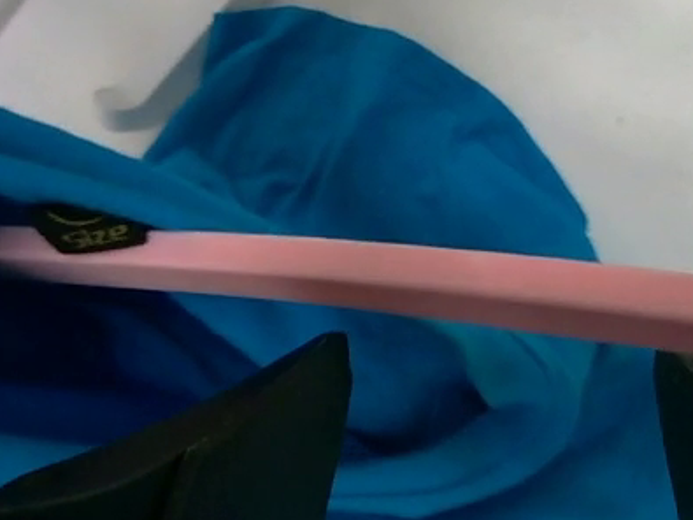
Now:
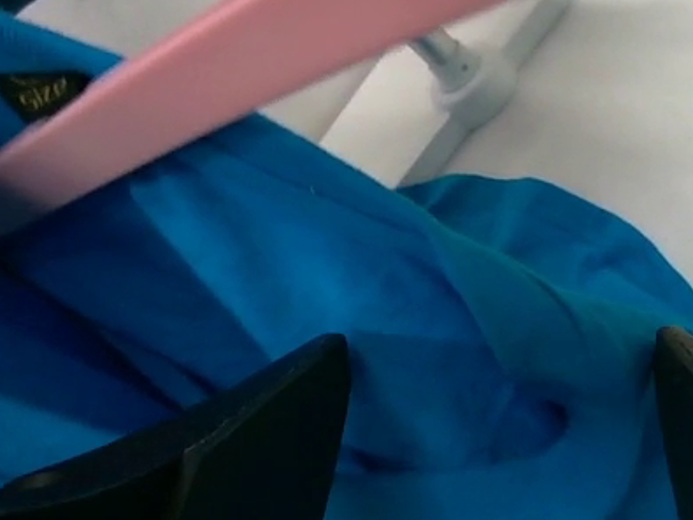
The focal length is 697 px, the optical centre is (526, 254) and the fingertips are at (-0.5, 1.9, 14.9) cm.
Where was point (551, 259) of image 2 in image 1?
[419, 127]
